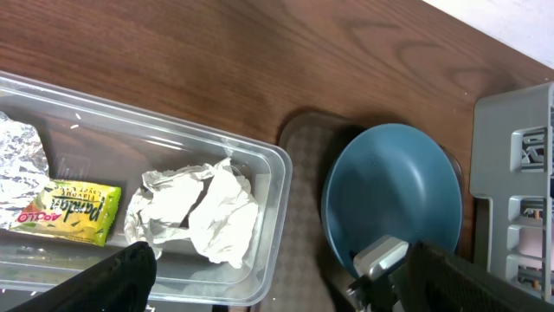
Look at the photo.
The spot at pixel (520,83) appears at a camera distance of 52.0 centimeters.
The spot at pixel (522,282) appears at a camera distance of 36.6 centimeters.
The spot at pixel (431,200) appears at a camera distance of 39.1 centimeters.
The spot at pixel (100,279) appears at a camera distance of 6.9 centimeters.
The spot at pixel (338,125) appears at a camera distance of 37.4 centimeters.
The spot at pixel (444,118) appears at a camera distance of 44.6 centimeters.
